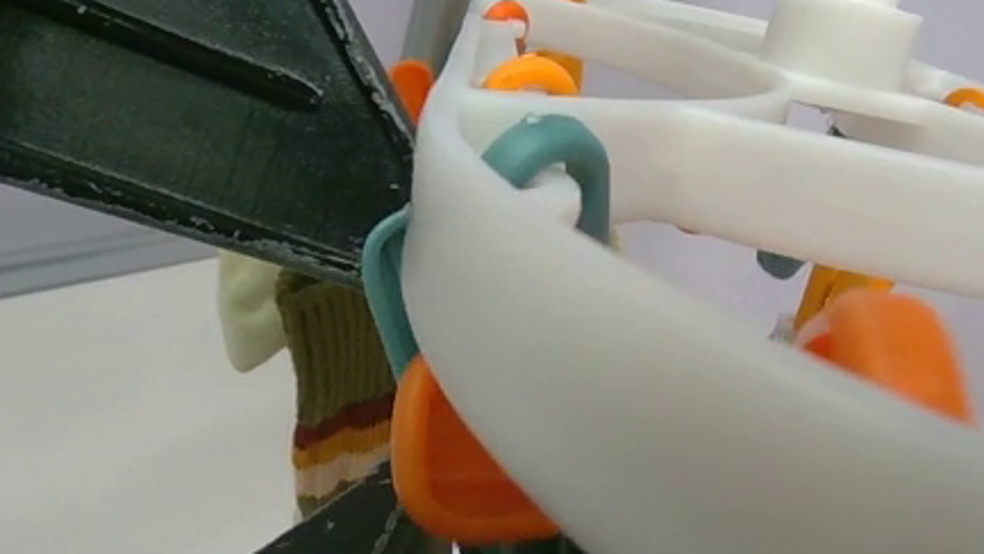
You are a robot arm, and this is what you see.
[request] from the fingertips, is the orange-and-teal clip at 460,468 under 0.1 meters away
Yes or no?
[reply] yes
